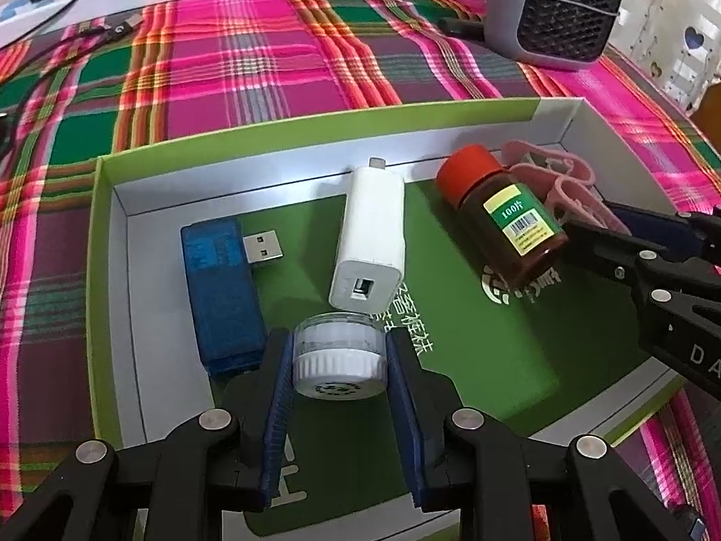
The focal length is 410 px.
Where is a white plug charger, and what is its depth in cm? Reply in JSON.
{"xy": [370, 242], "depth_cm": 12.1}
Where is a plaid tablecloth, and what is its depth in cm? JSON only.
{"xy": [236, 67], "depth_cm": 23.0}
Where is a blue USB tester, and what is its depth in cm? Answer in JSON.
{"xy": [219, 288], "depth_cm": 12.7}
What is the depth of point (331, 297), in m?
0.135
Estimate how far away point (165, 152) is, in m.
0.141
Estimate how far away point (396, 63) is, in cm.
25.0
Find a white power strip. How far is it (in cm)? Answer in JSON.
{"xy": [82, 4], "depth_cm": 26.9}
